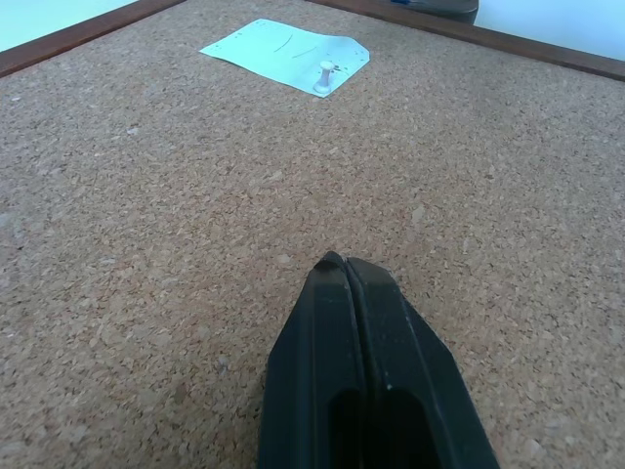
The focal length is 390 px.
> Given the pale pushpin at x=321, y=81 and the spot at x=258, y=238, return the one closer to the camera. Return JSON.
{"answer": "spot at x=258, y=238"}
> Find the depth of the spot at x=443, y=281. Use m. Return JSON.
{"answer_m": 0.106}
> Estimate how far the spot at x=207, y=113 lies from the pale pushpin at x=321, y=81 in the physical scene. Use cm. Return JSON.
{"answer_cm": 5.5}
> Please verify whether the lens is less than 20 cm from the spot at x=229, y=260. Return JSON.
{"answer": true}
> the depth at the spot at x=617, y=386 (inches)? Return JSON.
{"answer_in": 3.5}
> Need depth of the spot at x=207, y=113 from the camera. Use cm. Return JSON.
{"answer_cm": 15.4}
